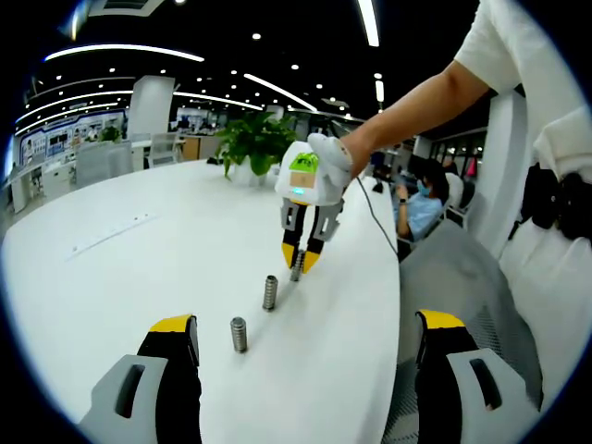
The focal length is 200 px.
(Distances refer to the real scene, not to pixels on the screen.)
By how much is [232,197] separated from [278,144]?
0.248 m

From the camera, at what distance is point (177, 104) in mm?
4116

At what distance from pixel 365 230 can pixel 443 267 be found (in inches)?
11.58

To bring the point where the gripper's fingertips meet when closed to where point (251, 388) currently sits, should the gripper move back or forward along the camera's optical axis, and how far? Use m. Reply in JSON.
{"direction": "forward", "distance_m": 0.031}

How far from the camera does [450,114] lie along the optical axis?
21.8 centimetres

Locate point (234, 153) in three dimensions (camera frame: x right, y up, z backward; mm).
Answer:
(-255, 268, -661)

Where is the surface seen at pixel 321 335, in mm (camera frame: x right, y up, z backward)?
(24, -147, -232)

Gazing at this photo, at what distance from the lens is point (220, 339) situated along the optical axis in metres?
0.195

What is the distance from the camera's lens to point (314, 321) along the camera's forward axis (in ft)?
0.827

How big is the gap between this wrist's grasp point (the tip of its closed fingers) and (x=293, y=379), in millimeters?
124

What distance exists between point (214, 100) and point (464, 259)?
7.349 m

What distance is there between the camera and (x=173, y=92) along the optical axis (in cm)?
372.3

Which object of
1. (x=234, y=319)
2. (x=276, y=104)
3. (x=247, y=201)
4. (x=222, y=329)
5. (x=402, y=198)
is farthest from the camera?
(x=276, y=104)

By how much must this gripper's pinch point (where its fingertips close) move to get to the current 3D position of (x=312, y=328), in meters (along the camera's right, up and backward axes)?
(0.009, -0.082, -0.124)

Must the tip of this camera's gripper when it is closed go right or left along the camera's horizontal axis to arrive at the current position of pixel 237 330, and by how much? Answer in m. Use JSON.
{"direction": "left", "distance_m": 0.068}

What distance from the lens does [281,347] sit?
8.08 inches

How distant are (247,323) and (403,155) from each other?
6.320 m

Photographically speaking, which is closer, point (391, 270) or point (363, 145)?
point (363, 145)

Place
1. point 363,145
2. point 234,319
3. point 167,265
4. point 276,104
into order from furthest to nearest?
point 276,104 → point 167,265 → point 363,145 → point 234,319

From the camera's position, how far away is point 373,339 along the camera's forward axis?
23.3cm

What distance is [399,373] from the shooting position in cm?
20.0

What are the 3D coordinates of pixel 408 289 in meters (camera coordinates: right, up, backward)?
(0.218, -0.133, -0.350)

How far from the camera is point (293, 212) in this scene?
0.906 ft

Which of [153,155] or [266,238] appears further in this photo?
[153,155]

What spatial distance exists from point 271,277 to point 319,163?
0.148 meters

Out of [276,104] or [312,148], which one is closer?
[312,148]

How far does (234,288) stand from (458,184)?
2683 mm
